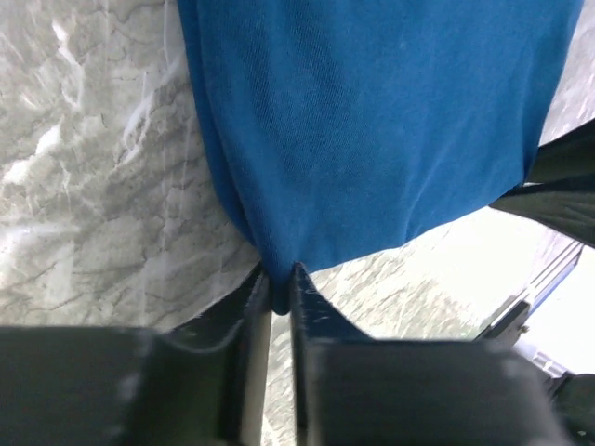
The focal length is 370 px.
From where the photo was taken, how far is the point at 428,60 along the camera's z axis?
6.19 inches

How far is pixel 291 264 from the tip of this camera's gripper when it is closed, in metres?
0.005

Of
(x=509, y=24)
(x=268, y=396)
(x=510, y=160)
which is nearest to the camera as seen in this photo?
(x=268, y=396)

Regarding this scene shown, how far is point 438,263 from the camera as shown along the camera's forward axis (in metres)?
0.26

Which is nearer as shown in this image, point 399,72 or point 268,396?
point 268,396

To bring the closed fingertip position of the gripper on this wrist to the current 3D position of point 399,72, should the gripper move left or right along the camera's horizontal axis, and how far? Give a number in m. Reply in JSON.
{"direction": "right", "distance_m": 0.048}

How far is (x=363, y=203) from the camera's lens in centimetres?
16.4

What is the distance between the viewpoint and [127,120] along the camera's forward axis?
103mm

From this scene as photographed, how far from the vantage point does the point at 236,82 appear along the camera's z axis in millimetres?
112

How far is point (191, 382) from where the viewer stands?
44mm

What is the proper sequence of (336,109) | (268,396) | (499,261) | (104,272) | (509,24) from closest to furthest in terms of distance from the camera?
1. (268,396)
2. (104,272)
3. (336,109)
4. (509,24)
5. (499,261)

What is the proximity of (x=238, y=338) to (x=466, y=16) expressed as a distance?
0.17 m

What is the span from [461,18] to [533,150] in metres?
0.11

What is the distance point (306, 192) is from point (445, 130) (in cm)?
8.6

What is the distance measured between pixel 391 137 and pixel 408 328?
17.1 cm

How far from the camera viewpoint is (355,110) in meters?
0.14

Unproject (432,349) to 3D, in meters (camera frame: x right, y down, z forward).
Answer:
(0.012, 0.011, 0.033)

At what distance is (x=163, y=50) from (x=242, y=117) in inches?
1.16

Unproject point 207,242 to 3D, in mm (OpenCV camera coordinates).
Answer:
(-33, 6, 136)

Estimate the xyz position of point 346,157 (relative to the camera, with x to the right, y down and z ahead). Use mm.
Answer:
(21, -28, 150)

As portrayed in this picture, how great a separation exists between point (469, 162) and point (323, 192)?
0.10 meters

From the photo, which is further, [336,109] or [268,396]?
[336,109]

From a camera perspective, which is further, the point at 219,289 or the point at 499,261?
the point at 499,261

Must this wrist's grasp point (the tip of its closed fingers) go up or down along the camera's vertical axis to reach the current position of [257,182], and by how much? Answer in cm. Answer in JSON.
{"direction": "up", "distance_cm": 3.3}

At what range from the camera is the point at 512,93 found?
0.663 ft

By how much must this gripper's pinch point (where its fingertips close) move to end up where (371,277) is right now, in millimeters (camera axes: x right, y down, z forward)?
(50, 13, 65)

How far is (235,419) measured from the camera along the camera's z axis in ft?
0.21
